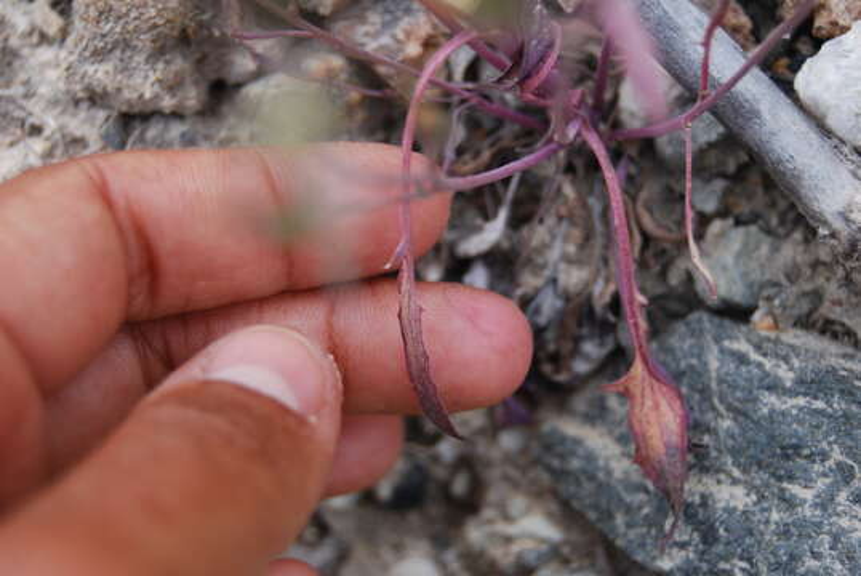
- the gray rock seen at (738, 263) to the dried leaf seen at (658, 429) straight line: 3.0cm
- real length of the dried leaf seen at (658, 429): 2.4cm
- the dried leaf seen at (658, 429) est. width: 0.8cm
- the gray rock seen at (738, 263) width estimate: 1.2cm
